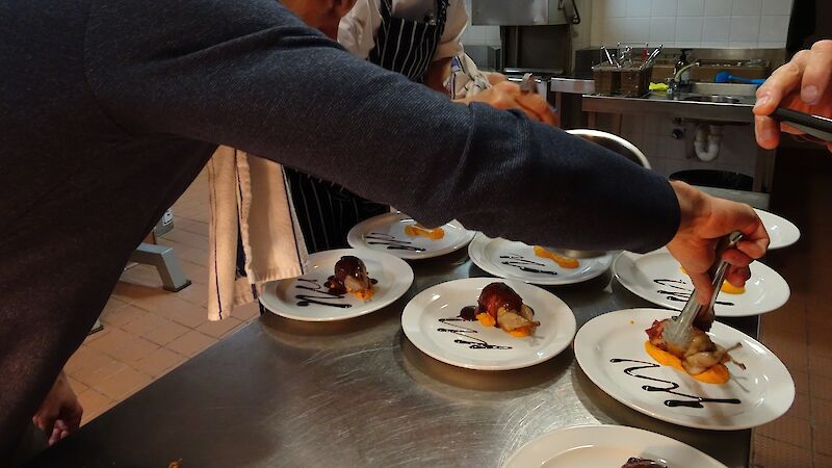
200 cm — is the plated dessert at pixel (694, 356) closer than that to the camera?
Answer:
yes
